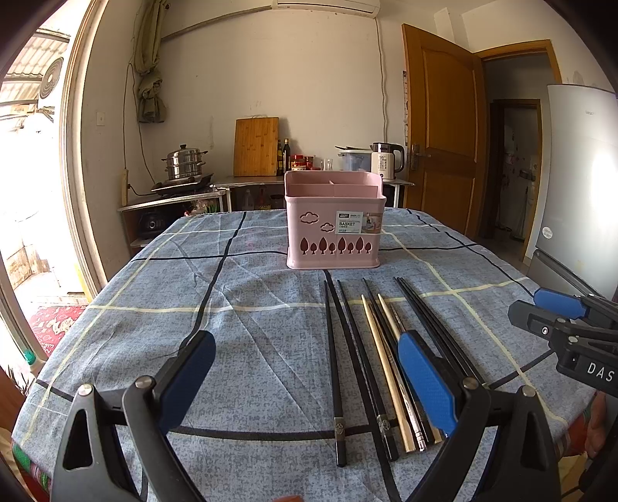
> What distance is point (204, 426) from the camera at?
13.1 centimeters.
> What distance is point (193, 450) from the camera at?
11.1 centimeters.
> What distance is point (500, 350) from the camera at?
17.9 centimeters.
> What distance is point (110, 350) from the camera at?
17.9 centimeters.
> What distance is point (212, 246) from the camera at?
42.5 centimeters.
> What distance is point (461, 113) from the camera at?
116.8 centimeters.
